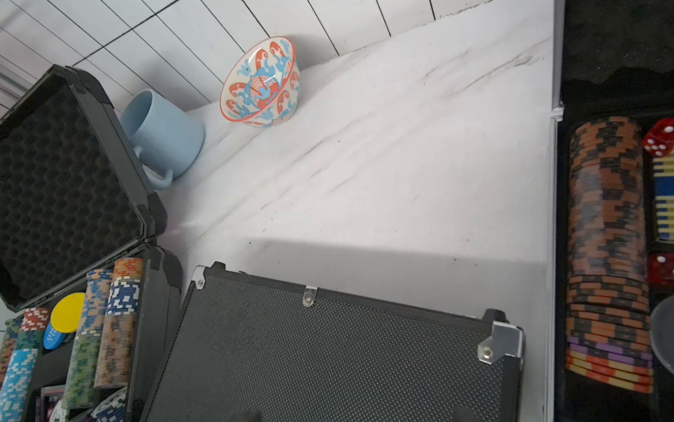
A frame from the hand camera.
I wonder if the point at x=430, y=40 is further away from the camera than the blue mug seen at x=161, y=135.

no

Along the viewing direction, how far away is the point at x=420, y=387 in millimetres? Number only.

195

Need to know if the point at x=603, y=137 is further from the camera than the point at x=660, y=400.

yes

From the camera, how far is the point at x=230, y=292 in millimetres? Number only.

311

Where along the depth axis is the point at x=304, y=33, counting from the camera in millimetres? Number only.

460

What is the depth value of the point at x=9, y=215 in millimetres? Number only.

517

